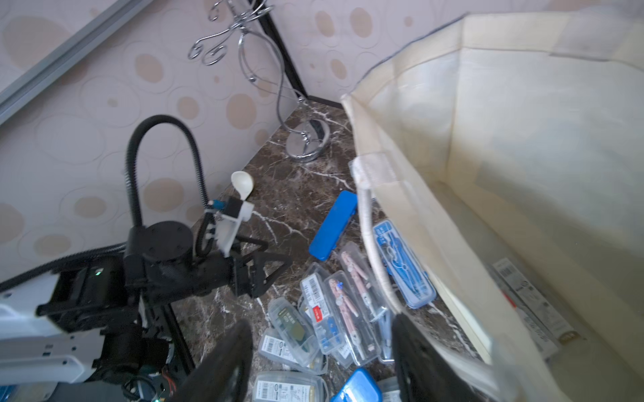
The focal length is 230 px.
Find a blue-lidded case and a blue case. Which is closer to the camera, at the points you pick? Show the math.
Blue-lidded case: pixel (414, 285), depth: about 38.2 cm
Blue case: pixel (343, 210), depth: about 50.6 cm
Compare the depths: 38.2 < 50.6
Answer: blue-lidded case
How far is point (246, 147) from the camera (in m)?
0.79
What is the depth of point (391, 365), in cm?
35.4
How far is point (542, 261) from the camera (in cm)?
31.9
